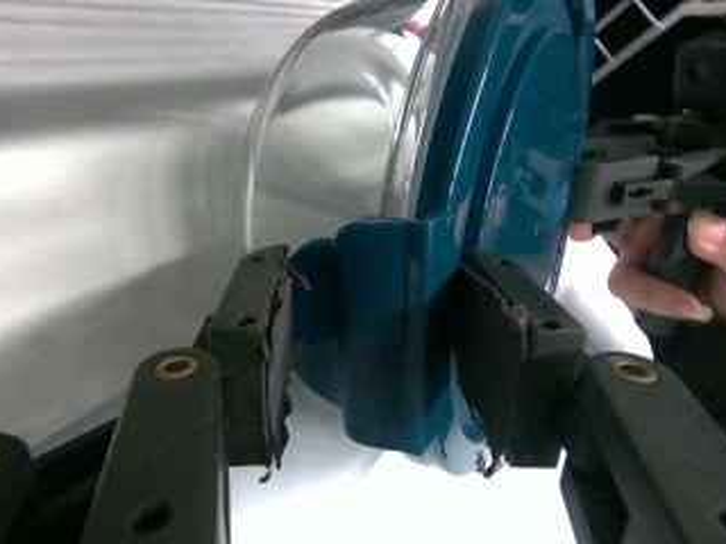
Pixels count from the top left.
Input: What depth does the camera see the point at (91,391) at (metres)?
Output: 0.121 m
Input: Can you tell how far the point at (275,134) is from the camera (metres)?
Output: 0.215 m
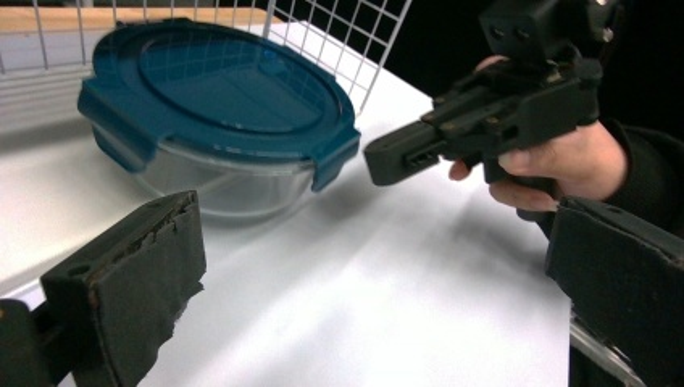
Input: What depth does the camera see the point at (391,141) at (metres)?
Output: 0.191 m
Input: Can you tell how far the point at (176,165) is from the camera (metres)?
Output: 0.171 m
